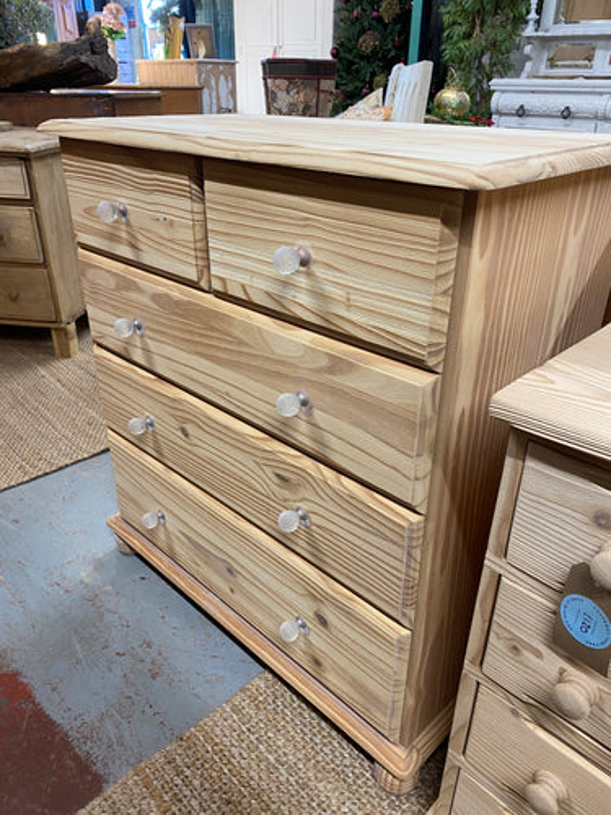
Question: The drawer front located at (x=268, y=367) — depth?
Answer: 132.2 cm from the camera.

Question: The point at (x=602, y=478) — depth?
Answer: 98.7 cm from the camera.

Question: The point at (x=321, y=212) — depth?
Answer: 114.2 cm from the camera.

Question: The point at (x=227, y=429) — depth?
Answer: 145.6 cm from the camera.

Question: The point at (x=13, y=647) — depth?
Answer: 177.4 cm from the camera.

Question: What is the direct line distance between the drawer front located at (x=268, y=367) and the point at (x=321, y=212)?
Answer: Around 27.9 cm, point to point.

